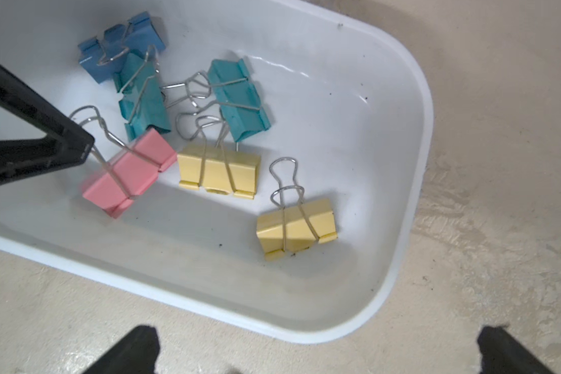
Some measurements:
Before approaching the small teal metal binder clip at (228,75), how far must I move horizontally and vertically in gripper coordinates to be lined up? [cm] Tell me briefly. Shift 6.8 cm to the left and 2.5 cm up.
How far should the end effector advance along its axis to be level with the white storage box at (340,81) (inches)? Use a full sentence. The forward offset of the white storage box at (340,81) from the gripper's fingertips along the gripper's axis is 7.4 in.
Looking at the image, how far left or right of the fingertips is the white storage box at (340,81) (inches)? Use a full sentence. For the fingers to line up with the white storage box at (340,81), the hand should shift 0.5 in to the right.
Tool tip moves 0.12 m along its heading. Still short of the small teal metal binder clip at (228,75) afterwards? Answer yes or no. Yes
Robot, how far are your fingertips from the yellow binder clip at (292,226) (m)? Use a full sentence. The gap from the gripper tips to the yellow binder clip at (292,226) is around 0.129 m.
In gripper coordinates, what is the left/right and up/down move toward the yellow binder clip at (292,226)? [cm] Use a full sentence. The gripper should go 1.9 cm to the left and 5.0 cm down.
